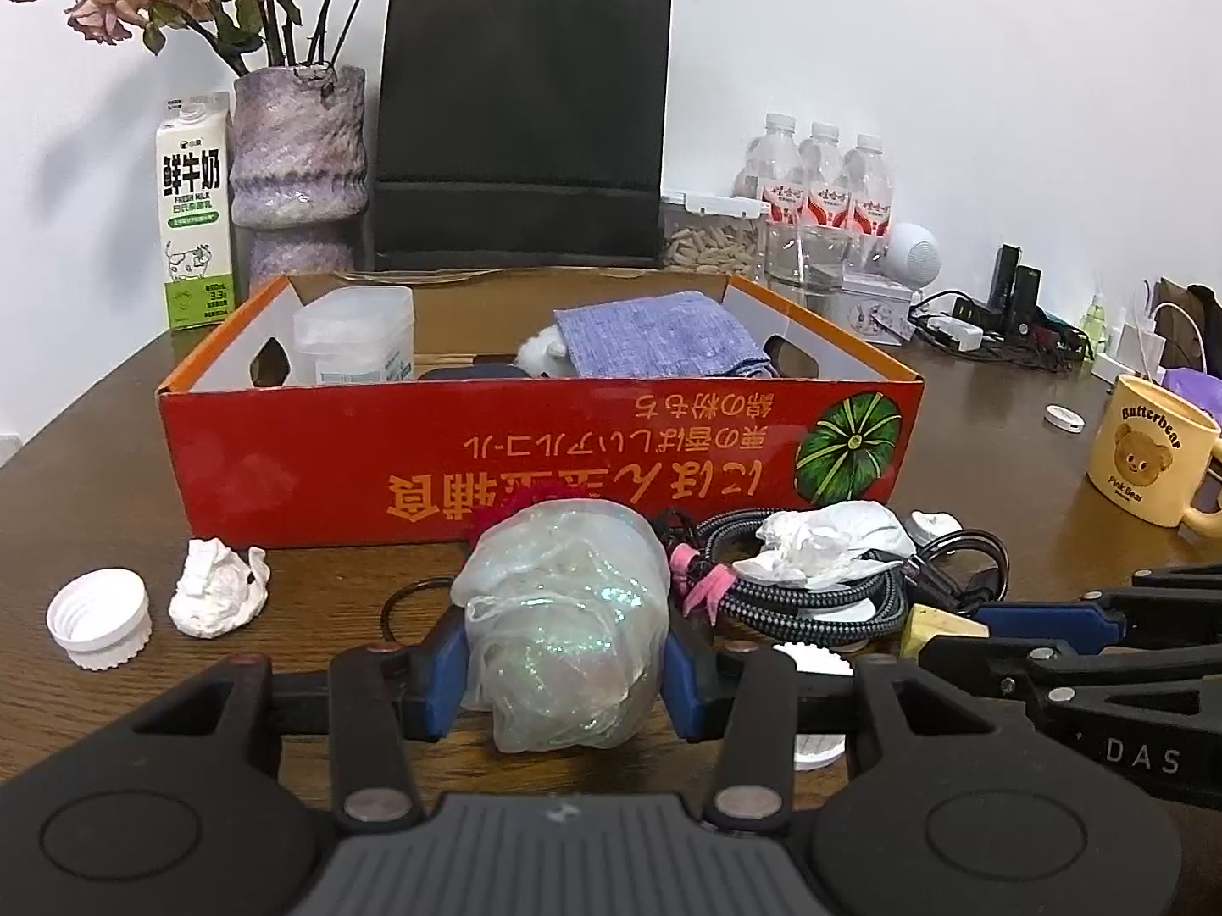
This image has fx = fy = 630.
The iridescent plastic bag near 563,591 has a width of 42 millimetres.
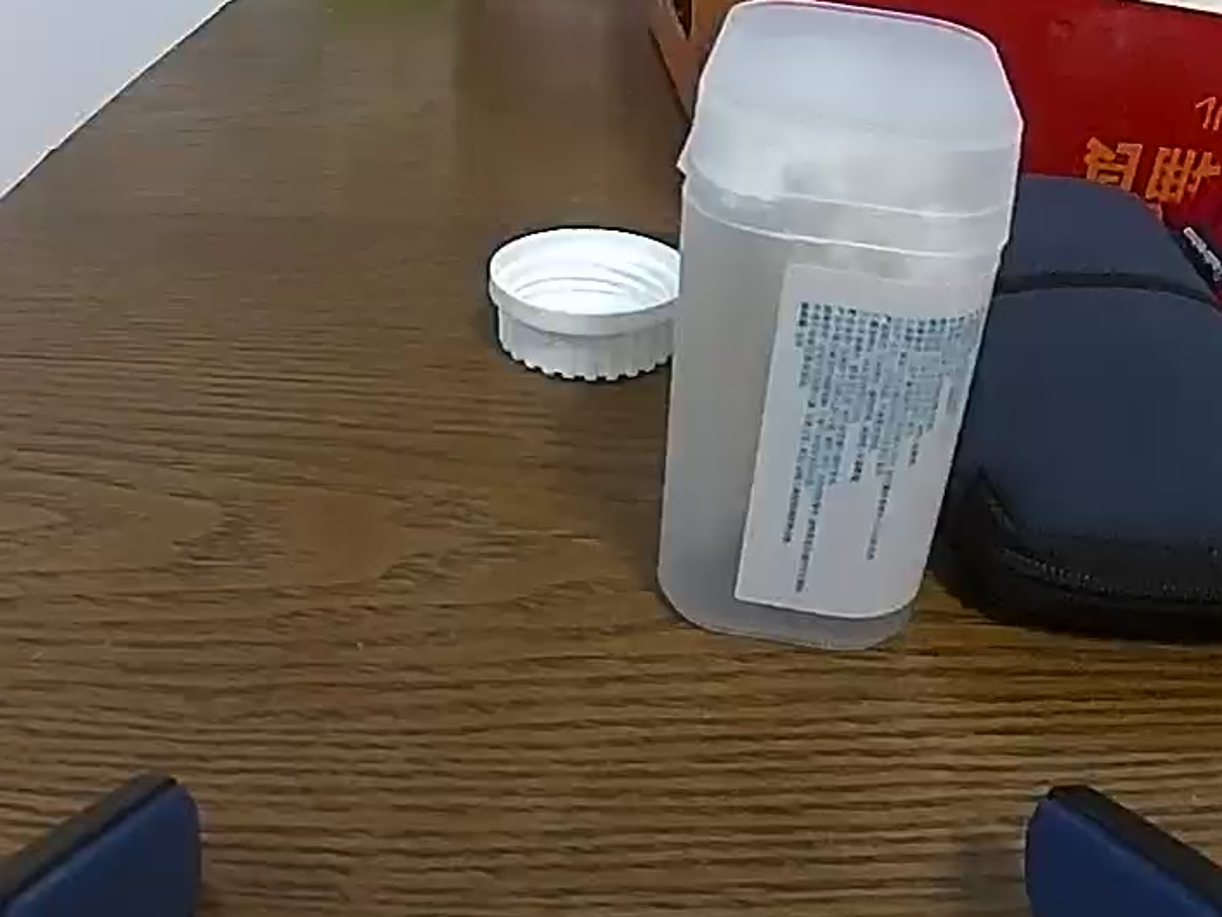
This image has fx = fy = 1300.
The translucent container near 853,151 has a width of 39 millimetres.
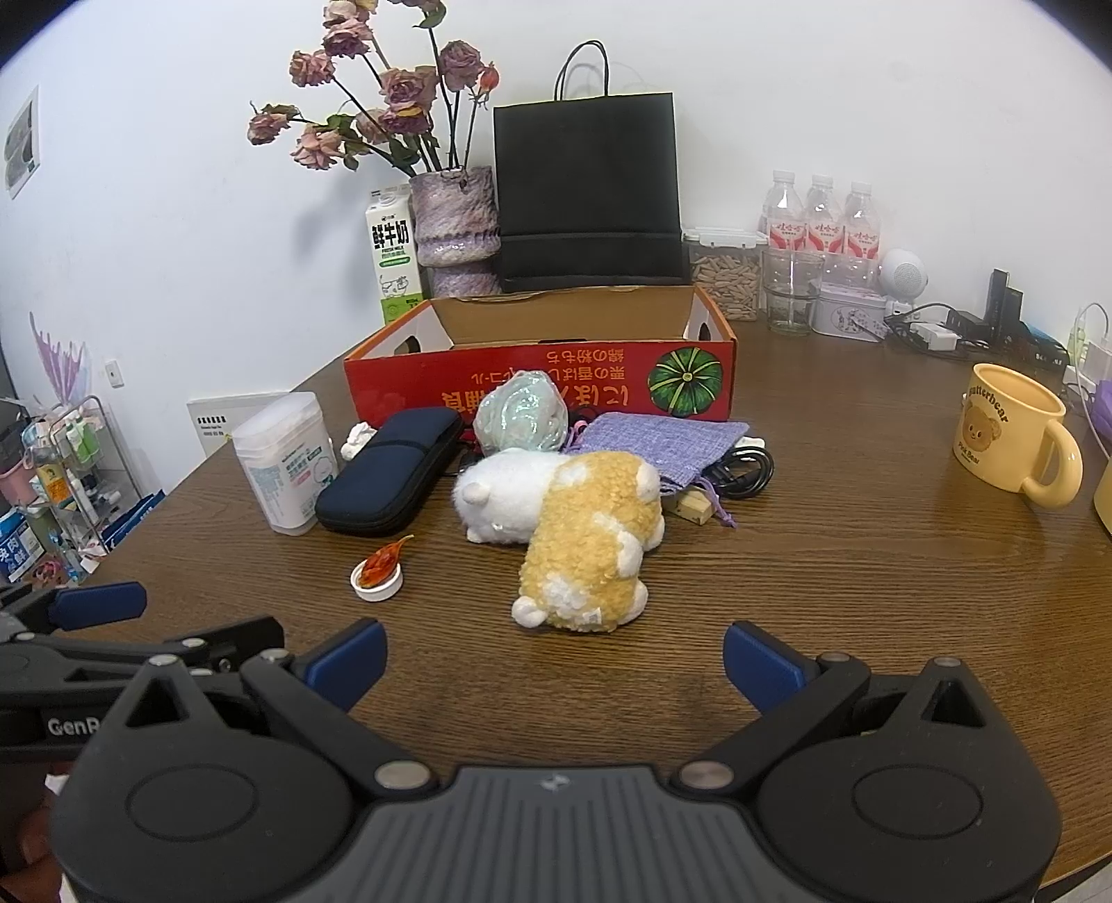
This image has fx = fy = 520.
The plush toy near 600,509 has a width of 52 millimetres.
